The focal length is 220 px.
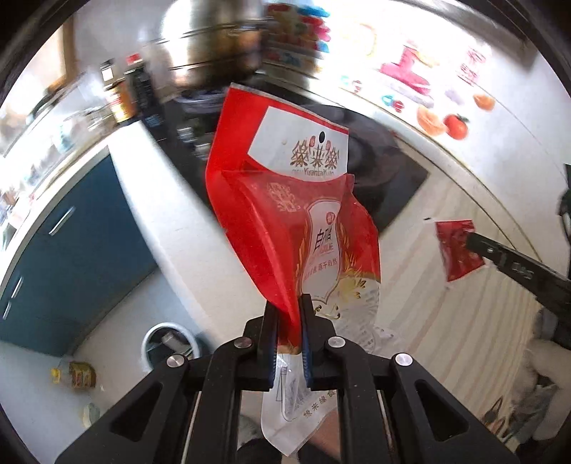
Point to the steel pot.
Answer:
(214,46)

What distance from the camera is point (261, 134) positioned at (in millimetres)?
96

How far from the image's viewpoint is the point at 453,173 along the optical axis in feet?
1.23

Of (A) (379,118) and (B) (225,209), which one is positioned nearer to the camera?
(B) (225,209)

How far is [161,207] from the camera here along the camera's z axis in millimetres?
328

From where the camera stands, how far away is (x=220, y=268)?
28.3 cm

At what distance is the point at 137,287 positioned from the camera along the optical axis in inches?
39.78

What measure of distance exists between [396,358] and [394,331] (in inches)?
8.65

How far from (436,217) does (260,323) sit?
38.1 centimetres

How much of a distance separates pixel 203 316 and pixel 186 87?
0.52m

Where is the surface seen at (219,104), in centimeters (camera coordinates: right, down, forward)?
(-16.8, -35.3, 45.2)

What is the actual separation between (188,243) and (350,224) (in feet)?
0.78

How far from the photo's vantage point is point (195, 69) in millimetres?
345

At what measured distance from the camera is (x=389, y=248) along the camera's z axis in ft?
0.97

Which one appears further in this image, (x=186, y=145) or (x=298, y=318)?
(x=186, y=145)

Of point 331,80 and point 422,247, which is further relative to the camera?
point 331,80

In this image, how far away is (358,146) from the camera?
14.15 inches

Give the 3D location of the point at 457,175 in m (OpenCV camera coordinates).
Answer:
(0.398, -0.157, 0.368)
